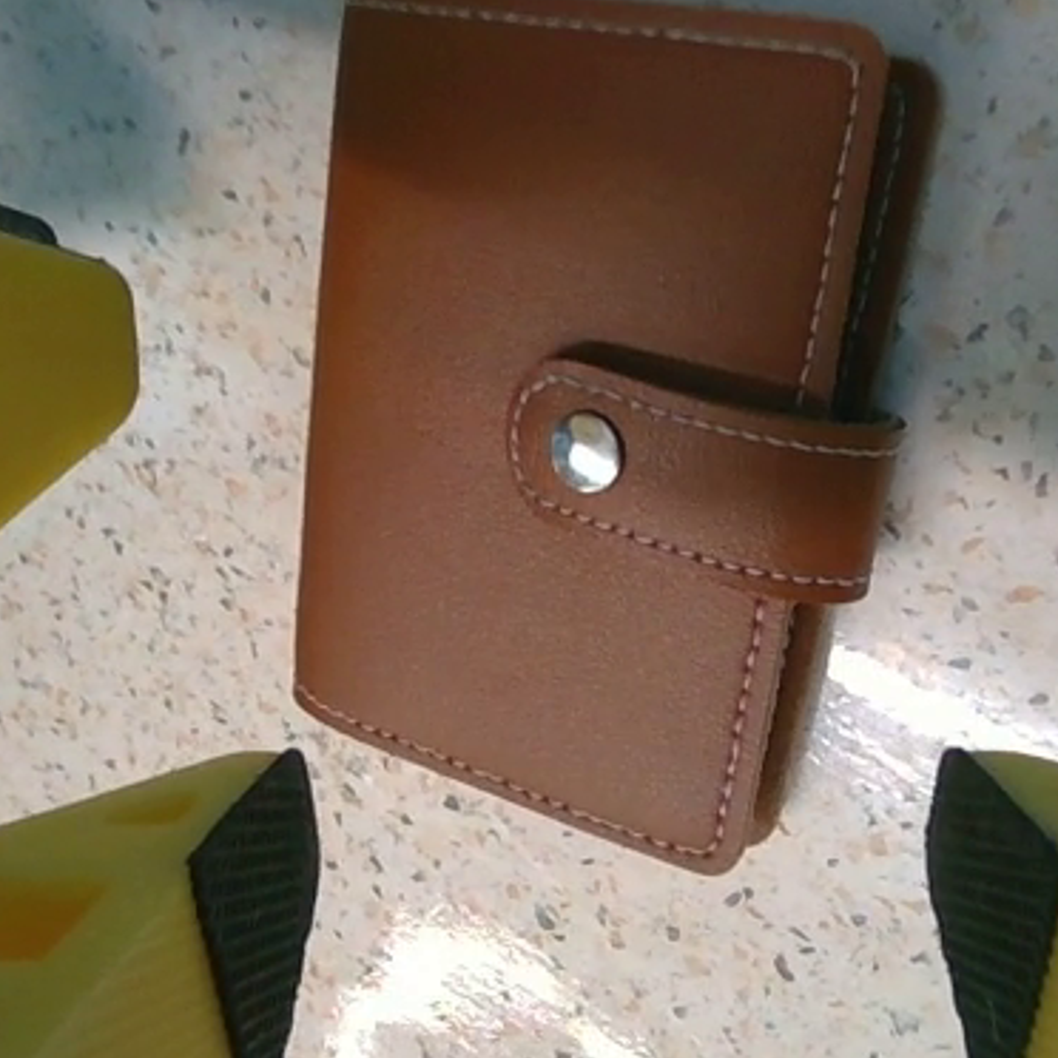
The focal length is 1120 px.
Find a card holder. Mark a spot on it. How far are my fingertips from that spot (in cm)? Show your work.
Where the fingertips would meet: pixel (620, 806), depth ≈ 9.3 cm
Card holder: pixel (615, 231), depth ≈ 13.1 cm
Ahead = object depth - fingertip depth = 13.1 - 9.3 = 3.8 cm
Right of the fingertips ≈ 0.0 cm
Down from the fingertips ≈ -5.3 cm
Total distance = sqrt(ahead^2 + right^2 + down^2) = sqrt(3.8^2 + 0.0^2 + (-5.3)^2) = 6.5 cm
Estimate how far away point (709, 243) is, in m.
0.126
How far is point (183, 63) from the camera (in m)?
0.178
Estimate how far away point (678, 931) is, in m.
0.165
